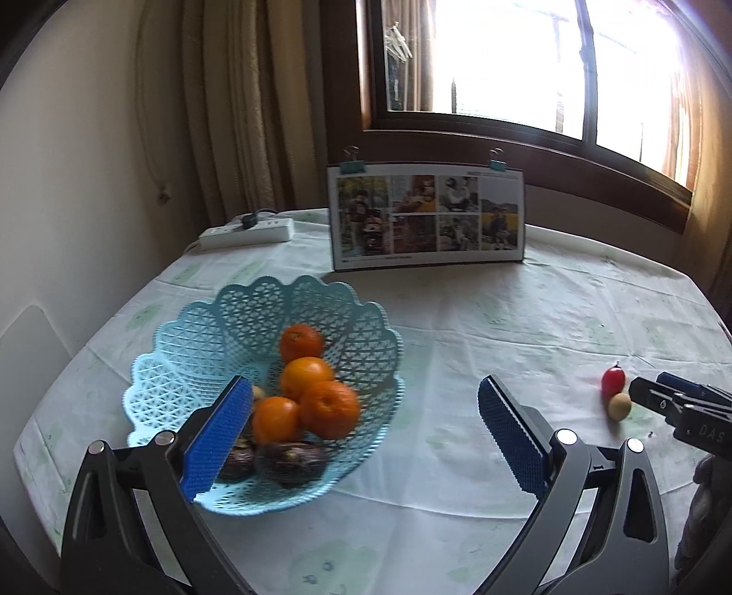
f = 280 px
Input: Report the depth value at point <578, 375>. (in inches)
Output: 8 inches.
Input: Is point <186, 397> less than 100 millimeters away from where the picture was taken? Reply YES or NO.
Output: NO.
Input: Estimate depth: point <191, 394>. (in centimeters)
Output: 20 centimeters.
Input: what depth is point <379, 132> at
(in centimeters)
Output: 69 centimeters.
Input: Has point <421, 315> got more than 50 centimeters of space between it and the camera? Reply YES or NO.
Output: NO.
